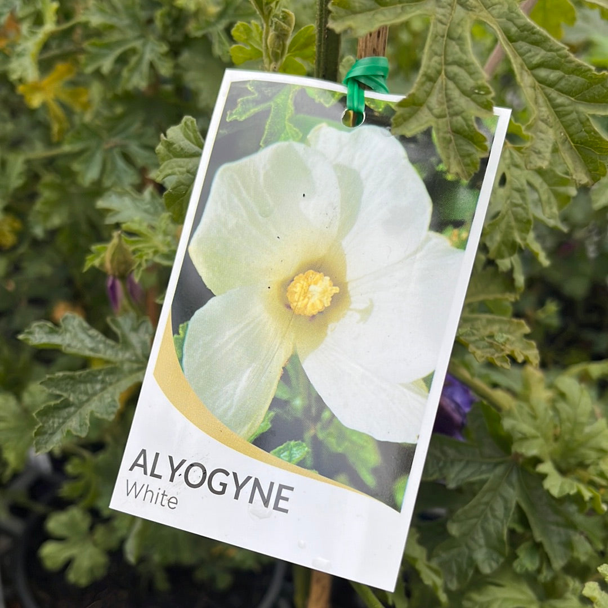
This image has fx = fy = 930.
- I'm about to grab the white plastic plant tag @ (x=304, y=329). How wide is it in centimeters?
= 7.3
- Tell me the width of the green plastic tie in the real world. Give it in centimeters.
= 1.1
- Looking at this photo, what's the depth of the green plastic tie in centimeters?
= 23.7
- Which is farther away in this picture, the white plastic plant tag @ (x=304, y=329) or the lobed green leaf @ (x=479, y=530)?
= lobed green leaf
